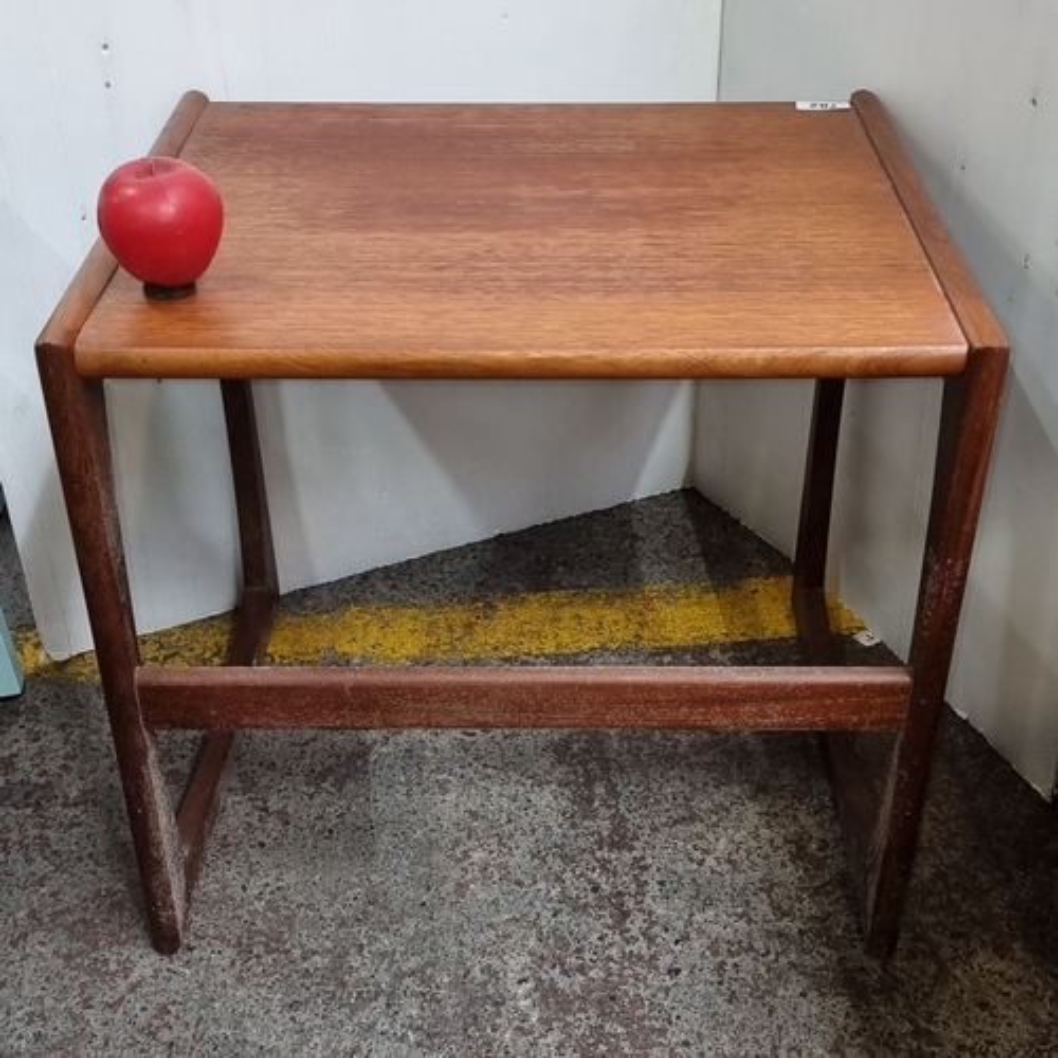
In person, which is bigger, the wooden side table or the table side rail at (523, 699)? Answer in a sentence.
Answer: I'd go with the wooden side table.
How wide is the red apple, for grasping purposes in centimetres? Tell me briefly.
Answer: About 8 cm across.
The teak table top, length end to end in centimetres? Answer in a sentence.
Answer: It's about 50 cm long.
what is distance of the wooden side table to the camera
(Unit: centimetres) Answer in a sentence.
Answer: It's roughly 127 cm from the lens.
